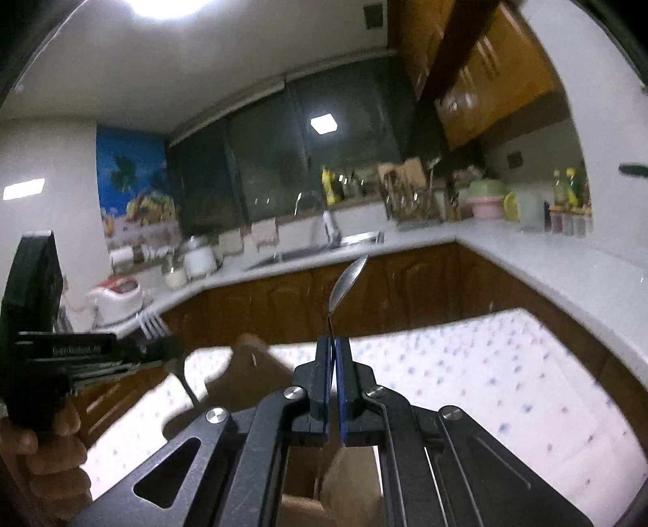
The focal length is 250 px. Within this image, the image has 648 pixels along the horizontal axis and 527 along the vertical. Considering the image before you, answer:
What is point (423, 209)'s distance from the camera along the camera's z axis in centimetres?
134.3

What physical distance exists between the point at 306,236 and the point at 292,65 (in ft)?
4.65

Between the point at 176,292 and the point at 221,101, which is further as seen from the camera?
the point at 221,101

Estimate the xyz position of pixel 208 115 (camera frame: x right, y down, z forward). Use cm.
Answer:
(-109.8, -148.1, 172.1)

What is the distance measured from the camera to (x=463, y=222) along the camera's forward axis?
1.26 metres

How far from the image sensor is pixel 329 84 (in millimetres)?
1531

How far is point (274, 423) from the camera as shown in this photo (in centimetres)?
6.1

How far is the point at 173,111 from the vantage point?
58.11 inches

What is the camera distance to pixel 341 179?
5.348 feet

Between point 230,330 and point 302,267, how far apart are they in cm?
64.8

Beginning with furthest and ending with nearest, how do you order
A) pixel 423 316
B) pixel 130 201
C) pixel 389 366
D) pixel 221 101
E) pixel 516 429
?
pixel 221 101 > pixel 130 201 > pixel 423 316 > pixel 389 366 > pixel 516 429

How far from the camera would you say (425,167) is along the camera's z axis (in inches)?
61.26

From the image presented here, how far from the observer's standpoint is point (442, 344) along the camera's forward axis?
0.38 meters

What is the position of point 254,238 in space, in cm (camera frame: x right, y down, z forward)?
(-55.9, -30.2, 179.7)

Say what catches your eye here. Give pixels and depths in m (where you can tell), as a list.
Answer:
- wooden utensil holder (250, 365): 0.156 m
- spoon (347, 282)

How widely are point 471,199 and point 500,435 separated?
141.4 cm

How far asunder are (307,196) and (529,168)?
1.44 m

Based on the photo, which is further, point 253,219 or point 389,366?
point 253,219
